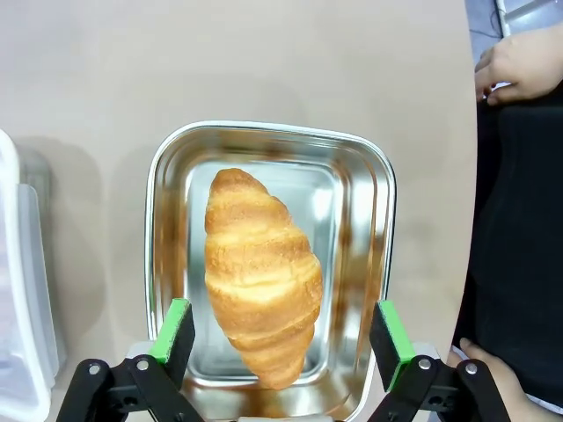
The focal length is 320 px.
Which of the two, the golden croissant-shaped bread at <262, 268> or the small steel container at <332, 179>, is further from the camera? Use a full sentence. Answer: Of the golden croissant-shaped bread at <262, 268> and the small steel container at <332, 179>, the more remote from the camera is the small steel container.
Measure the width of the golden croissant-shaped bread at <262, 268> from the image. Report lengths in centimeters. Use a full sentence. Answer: The golden croissant-shaped bread at <262, 268> measures 6 cm across.
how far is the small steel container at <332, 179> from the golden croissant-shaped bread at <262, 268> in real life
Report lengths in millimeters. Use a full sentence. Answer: The golden croissant-shaped bread at <262, 268> and the small steel container at <332, 179> sit about 78 mm from each other.
